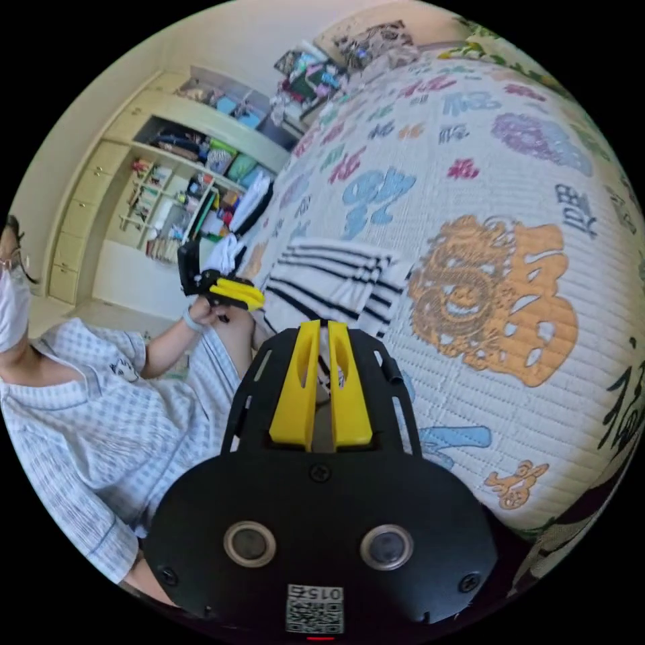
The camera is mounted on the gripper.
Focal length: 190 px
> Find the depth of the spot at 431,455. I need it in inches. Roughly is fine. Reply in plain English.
Along the camera's viewing axis, the spot at 431,455 is 6 in out.
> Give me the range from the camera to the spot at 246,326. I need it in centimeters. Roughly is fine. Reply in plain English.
In camera coordinates, the spot at 246,326 has a depth of 58 cm.
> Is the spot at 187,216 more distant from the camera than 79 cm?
yes
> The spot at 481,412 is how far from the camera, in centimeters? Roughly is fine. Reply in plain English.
The estimated depth of the spot at 481,412 from the camera is 12 cm.
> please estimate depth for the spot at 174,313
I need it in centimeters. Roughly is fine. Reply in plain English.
In camera coordinates, the spot at 174,313 has a depth of 252 cm.
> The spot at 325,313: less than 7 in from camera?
no
